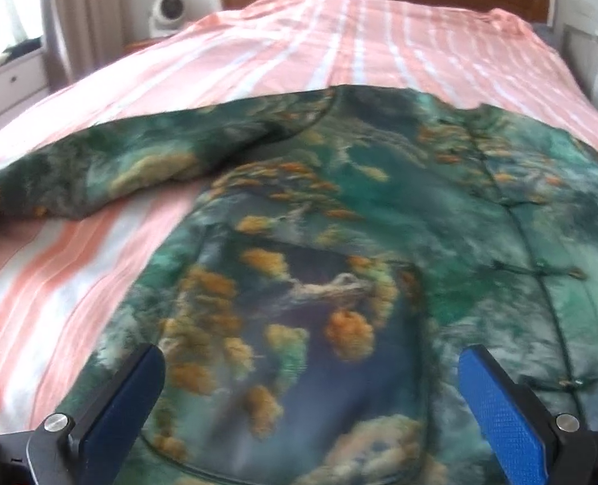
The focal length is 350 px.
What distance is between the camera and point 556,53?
45.69 inches

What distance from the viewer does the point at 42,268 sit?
227 mm

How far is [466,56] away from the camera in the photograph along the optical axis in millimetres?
1026

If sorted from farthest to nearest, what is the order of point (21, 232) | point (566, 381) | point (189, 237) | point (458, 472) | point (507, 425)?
point (21, 232) → point (189, 237) → point (566, 381) → point (458, 472) → point (507, 425)

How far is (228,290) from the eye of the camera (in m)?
0.18

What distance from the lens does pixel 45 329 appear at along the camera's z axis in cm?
18.7

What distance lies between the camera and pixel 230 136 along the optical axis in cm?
30.2

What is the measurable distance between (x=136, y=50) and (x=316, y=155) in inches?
75.26

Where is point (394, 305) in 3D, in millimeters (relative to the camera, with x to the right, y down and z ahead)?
(50, 33, 180)

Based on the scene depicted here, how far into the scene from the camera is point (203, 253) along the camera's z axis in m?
0.20

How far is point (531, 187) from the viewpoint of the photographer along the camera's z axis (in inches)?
11.69

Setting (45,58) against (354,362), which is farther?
(45,58)

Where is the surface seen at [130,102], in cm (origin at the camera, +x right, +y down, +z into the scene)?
(-27.4, -22.6, 49.3)

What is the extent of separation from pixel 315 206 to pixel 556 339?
18.7cm

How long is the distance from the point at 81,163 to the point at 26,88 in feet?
5.88

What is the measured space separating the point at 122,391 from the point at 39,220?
286 millimetres

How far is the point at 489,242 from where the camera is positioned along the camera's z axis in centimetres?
22.9

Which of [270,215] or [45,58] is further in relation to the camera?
[45,58]

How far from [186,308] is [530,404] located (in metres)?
0.16

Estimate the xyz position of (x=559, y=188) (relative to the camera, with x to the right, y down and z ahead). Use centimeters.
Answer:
(27.2, -5.8, 29.4)

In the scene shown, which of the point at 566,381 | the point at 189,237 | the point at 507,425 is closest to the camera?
the point at 507,425

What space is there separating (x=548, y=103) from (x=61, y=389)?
104.8 cm

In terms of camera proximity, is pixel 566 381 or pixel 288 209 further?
pixel 288 209
